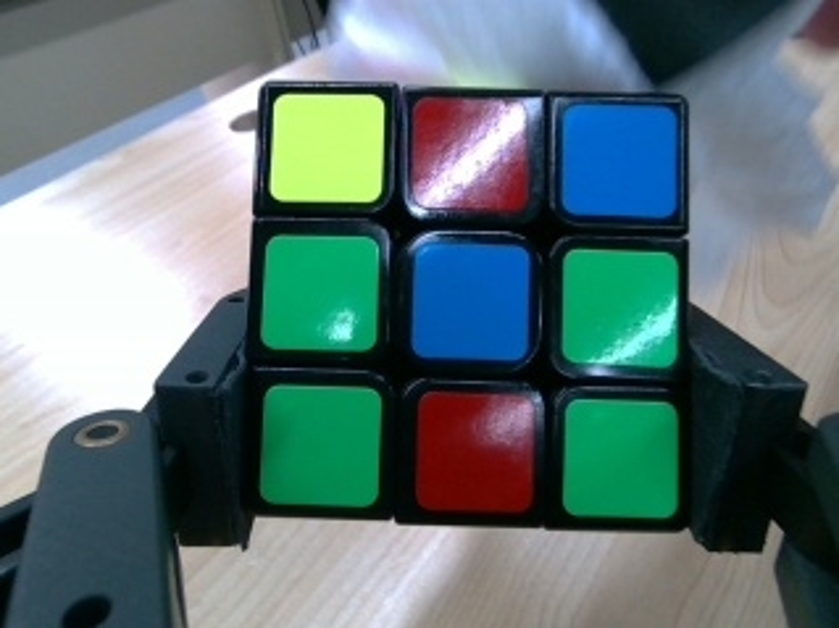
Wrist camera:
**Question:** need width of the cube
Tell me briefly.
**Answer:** The cube: about 2.4 inches.

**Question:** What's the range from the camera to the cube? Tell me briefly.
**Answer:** 3.2 inches or so.

